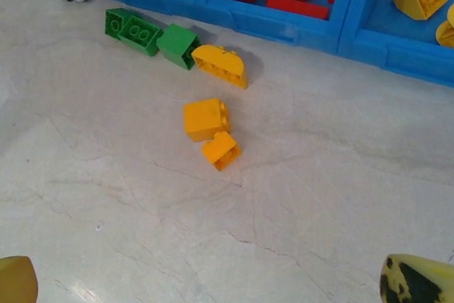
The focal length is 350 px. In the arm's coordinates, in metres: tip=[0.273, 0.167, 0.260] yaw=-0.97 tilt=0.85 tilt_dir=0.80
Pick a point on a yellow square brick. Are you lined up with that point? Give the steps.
Yellow square brick: pixel (207, 116)
Spot straight below the gripper: (267, 275)
Offset right in the picture: about -0.047 m
Offset up in the picture: about 0.150 m
Picture right, in the arm's axes = (cos(yaw), sin(yaw)) = (cos(-0.97), sin(-0.97)) = (0.565, -0.825)
Picture up, in the arm's axes = (-sin(yaw), cos(yaw)) = (0.825, 0.565)
Move = offset right * picture right + offset up * picture up = -0.047 * (0.565, -0.825) + 0.150 * (0.825, 0.565) = (0.097, 0.124) m
Target = tip + move = (0.273, 0.167) + (0.097, 0.124) = (0.370, 0.291) m
Distance to move = sqrt(0.097^2 + 0.124^2) = 0.157 m
Lined up (within 0.02 m)? 0.157 >= 0.02, so no
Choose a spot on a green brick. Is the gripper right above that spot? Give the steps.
Green brick: pixel (179, 41)
Spot straight below the gripper: (267, 275)
Offset right in the picture: about -0.077 m
Offset up in the picture: about 0.245 m
Picture right, in the arm's axes = (cos(yaw), sin(yaw)) = (cos(-0.97), sin(-0.97)) = (0.565, -0.825)
Picture up, in the arm's axes = (-sin(yaw), cos(yaw)) = (0.825, 0.565)
Move = offset right * picture right + offset up * picture up = -0.077 * (0.565, -0.825) + 0.245 * (0.825, 0.565) = (0.159, 0.202) m
Target = tip + move = (0.273, 0.167) + (0.159, 0.202) = (0.432, 0.369) m
Distance to move = sqrt(0.159^2 + 0.202^2) = 0.257 m
Lined up (within 0.02 m)? 0.257 >= 0.02, so no
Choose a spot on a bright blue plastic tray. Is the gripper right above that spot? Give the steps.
Bright blue plastic tray: pixel (380, 36)
Spot straight below the gripper: (267, 275)
Offset right in the picture: about 0.117 m
Offset up in the picture: about 0.195 m
Picture right, in the arm's axes = (cos(yaw), sin(yaw)) = (cos(-0.97), sin(-0.97)) = (0.565, -0.825)
Picture up, in the arm's axes = (-sin(yaw), cos(yaw)) = (0.825, 0.565)
Move = offset right * picture right + offset up * picture up = 0.117 * (0.565, -0.825) + 0.195 * (0.825, 0.565) = (0.227, 0.014) m
Target = tip + move = (0.273, 0.167) + (0.227, 0.014) = (0.500, 0.181) m
Distance to move = sqrt(0.227^2 + 0.014^2) = 0.227 m
Lined up (within 0.02 m)? 0.227 >= 0.02, so no
